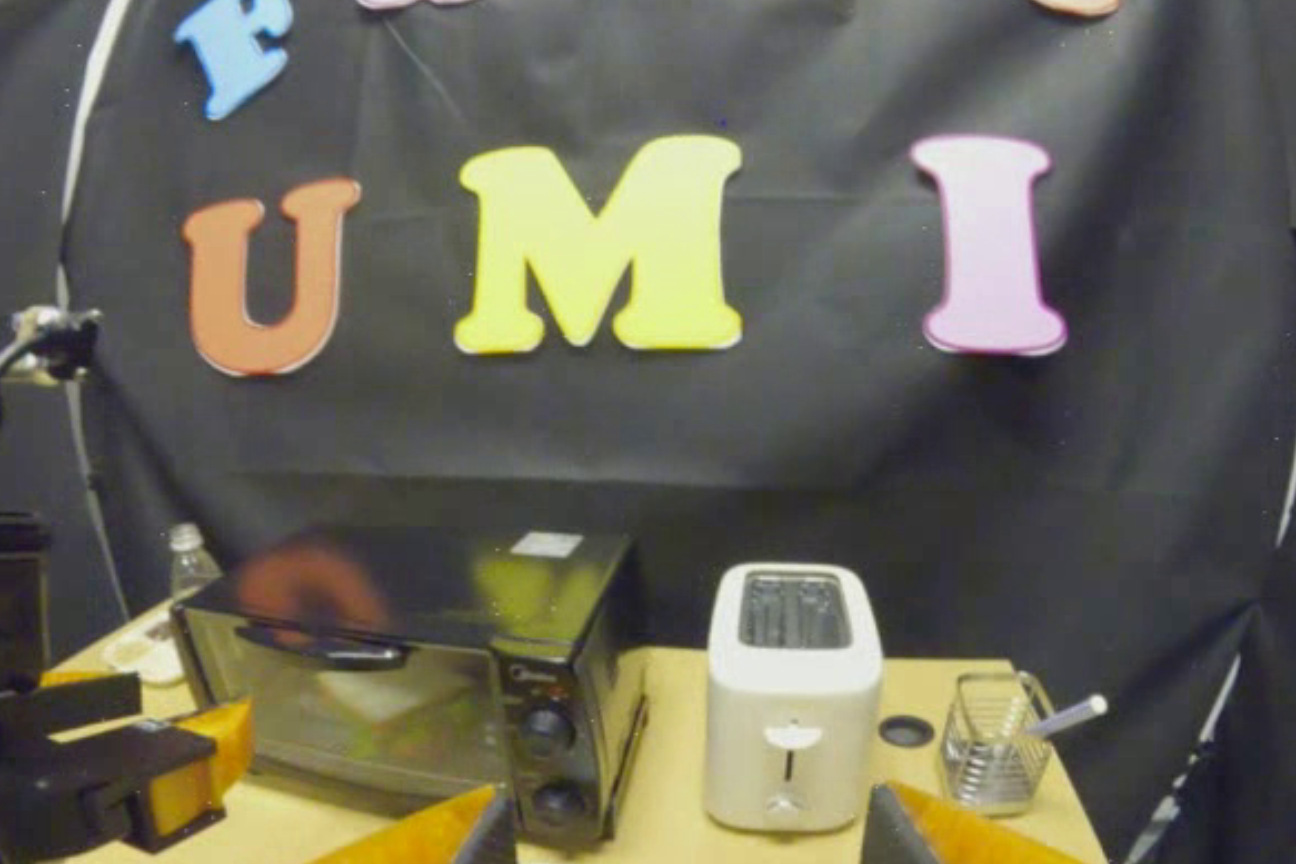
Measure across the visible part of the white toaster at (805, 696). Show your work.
Actual size ≈ 12.0 cm
Opposite edges: (709, 695), (878, 698)
Apparent size = √((878 − 709)² + (698 − 695)²) = 169 px
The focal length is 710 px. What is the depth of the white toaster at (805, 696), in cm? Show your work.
Distance from the camera = focal length × actual size / apparent size = 710 × 12.0 / 169 = 50.4 cm
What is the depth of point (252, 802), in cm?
49.4
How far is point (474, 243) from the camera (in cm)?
78.7
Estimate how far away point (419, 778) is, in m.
0.487
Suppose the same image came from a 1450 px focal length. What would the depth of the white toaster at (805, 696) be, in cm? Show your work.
Distance from the camera = focal length × actual size / apparent size = 1450 × 12.0 / 169 = 103.0 cm
